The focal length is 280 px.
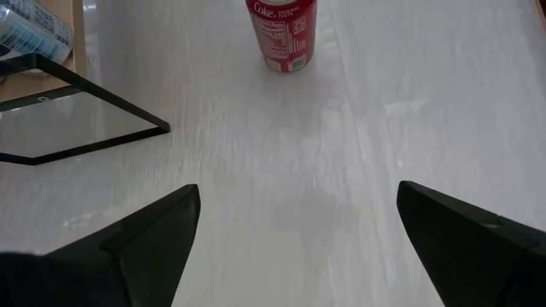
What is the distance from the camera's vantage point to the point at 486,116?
0.303m

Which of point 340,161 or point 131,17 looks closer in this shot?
point 340,161

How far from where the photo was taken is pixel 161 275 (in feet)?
0.247

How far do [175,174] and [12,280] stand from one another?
0.321 m

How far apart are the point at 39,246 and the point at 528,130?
1.967 feet

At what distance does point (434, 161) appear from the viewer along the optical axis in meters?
0.303

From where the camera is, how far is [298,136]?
1.079 ft

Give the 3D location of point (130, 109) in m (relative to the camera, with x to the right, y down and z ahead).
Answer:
(-0.142, -0.044, 0.271)

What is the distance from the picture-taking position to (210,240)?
1.061 feet

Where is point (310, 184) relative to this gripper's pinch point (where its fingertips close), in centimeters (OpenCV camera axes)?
(3.1, 1.7, 20.9)

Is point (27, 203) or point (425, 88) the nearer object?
point (425, 88)

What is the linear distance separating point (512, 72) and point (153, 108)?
431mm

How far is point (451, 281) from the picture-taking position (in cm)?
8.0

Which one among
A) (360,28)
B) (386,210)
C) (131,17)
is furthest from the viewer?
(131,17)

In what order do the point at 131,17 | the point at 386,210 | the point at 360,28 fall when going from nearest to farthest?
the point at 386,210, the point at 360,28, the point at 131,17

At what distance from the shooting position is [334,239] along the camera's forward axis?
0.304 metres

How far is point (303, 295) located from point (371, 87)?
0.818 feet

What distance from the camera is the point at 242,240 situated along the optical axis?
0.318 metres

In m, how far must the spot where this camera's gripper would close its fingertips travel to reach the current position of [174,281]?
0.052

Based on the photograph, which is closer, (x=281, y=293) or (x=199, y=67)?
(x=281, y=293)

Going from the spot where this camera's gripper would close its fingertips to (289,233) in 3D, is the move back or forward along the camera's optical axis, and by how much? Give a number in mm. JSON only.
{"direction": "forward", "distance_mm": 203}

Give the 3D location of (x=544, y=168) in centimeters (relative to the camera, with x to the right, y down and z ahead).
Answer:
(28.4, 1.5, 28.6)

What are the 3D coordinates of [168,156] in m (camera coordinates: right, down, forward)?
(-0.133, 0.003, 0.349)

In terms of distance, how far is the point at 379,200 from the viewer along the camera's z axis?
30.4 cm

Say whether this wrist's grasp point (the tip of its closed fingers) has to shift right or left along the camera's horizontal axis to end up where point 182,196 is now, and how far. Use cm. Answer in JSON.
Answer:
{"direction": "left", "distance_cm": 4.0}

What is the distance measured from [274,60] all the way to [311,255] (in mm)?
225

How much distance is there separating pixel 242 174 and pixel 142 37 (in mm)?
244
